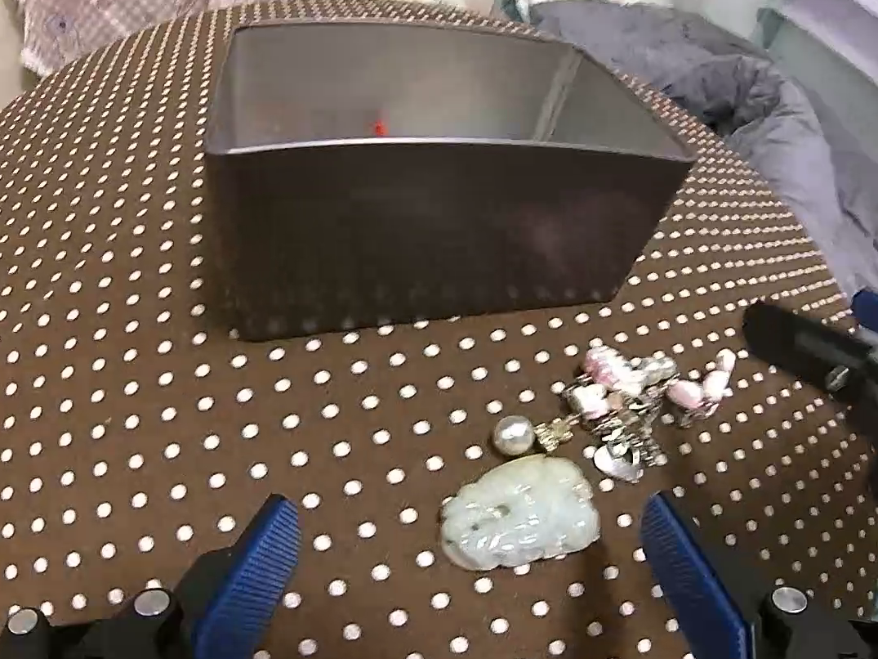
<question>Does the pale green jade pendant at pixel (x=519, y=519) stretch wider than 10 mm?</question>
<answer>yes</answer>
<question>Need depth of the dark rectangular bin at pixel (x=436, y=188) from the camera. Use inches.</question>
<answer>about 4.7 in</answer>
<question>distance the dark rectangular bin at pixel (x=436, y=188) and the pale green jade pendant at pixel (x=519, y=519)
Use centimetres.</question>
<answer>about 8.6 cm</answer>
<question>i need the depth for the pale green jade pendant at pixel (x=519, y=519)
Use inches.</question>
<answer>about 4.9 in</answer>
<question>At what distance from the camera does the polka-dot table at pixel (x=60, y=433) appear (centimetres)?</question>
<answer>about 11.0 cm</answer>
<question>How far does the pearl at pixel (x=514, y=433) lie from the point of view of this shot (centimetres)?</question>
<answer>about 14.1 cm</answer>
